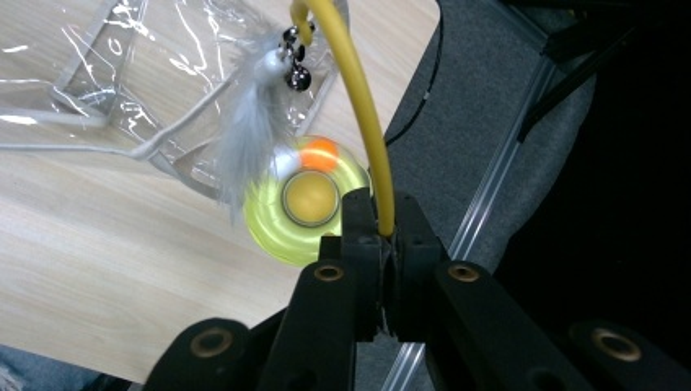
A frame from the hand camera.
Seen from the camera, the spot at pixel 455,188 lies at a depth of 127.9 centimeters.
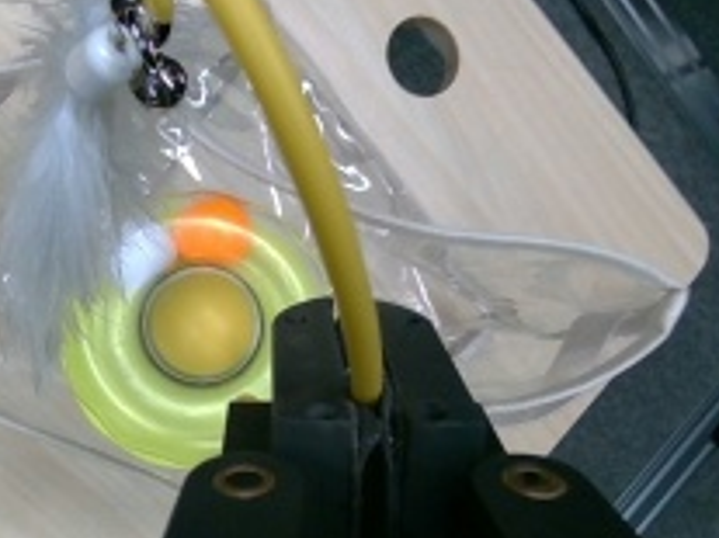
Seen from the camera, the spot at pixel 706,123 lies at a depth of 142.6 centimeters.
